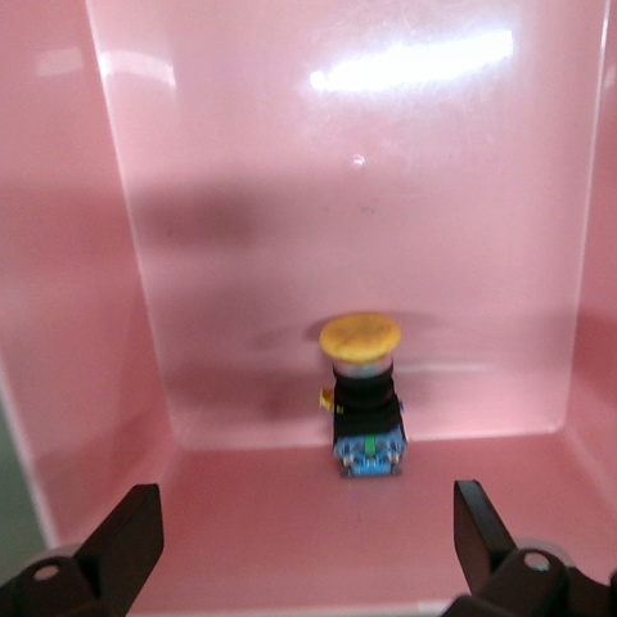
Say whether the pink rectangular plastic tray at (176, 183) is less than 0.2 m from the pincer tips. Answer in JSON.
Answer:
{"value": true}
